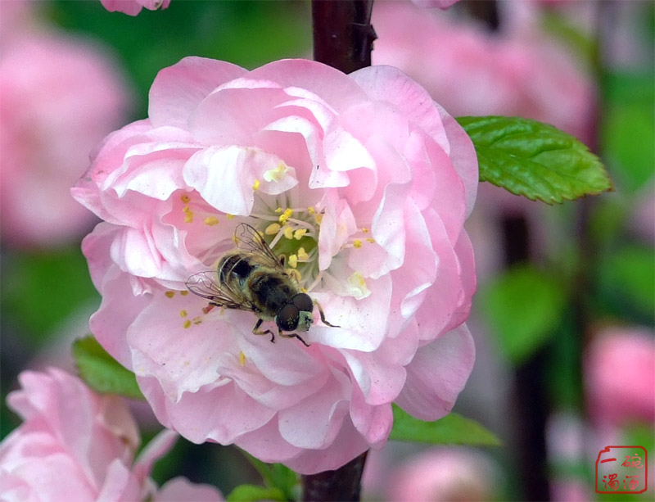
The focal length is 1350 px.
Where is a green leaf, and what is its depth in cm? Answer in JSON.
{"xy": [534, 159], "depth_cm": 13.9}
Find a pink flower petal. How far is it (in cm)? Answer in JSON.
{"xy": [438, 375], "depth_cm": 12.9}
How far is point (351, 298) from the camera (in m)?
0.136
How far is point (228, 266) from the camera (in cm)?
14.4
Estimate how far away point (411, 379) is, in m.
0.131
